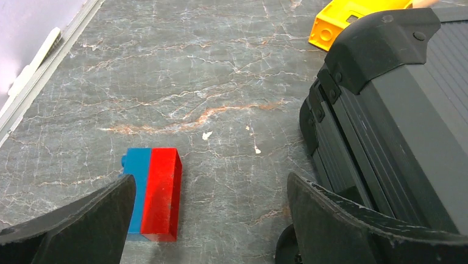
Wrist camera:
**Question:** If you faced the camera, which of your ears, right or left, would be nearer to the yellow toy at (x=343, y=11)?
**Answer:** left

**Question:** Gripper shoves the yellow toy at (x=343, y=11) sideways, camera view: which way does it go, left or right?
**Answer:** right

